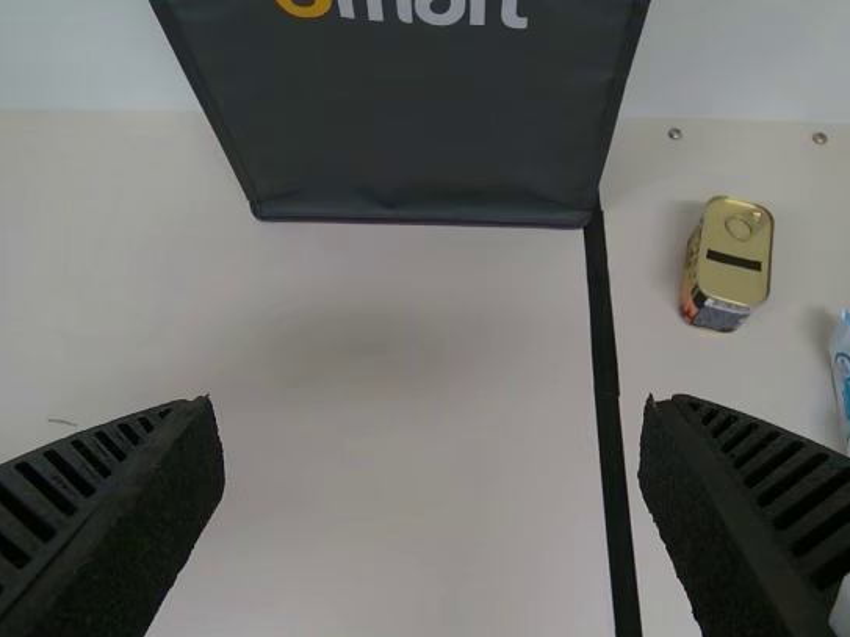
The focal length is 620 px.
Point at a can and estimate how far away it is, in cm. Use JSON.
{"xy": [730, 249], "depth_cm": 47.5}
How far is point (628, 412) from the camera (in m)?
0.468
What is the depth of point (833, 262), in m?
0.529
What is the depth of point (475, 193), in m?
0.505
